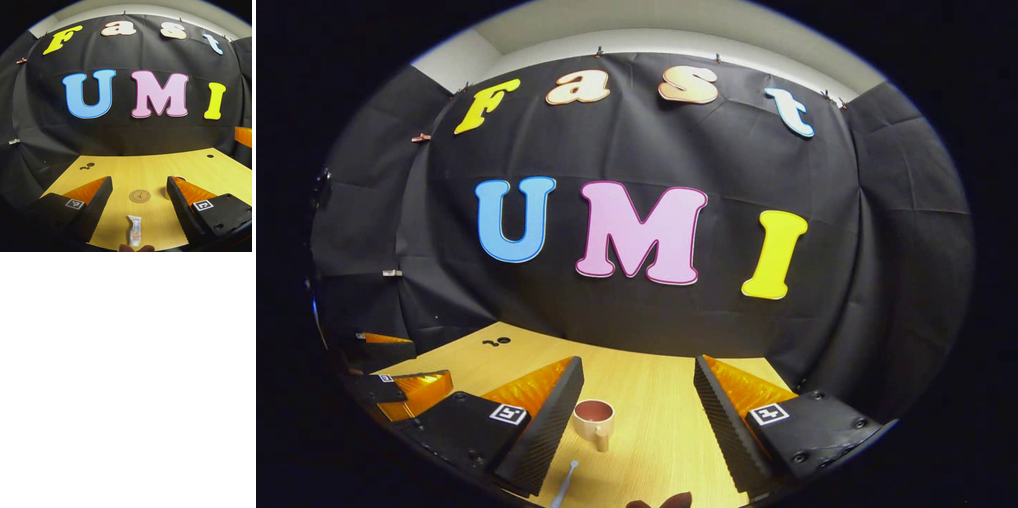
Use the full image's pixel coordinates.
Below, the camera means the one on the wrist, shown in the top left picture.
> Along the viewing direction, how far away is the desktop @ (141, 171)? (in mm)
It's 556 millimeters away.
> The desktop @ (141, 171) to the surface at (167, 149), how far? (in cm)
Roughly 28.1 centimeters.
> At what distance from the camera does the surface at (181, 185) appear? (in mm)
The surface at (181, 185) sits about 107 millimeters away.
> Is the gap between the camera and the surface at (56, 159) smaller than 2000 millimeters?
yes
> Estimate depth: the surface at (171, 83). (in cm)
Around 60.6 centimeters.
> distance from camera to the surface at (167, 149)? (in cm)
Roughly 72.1 centimeters from the viewpoint.
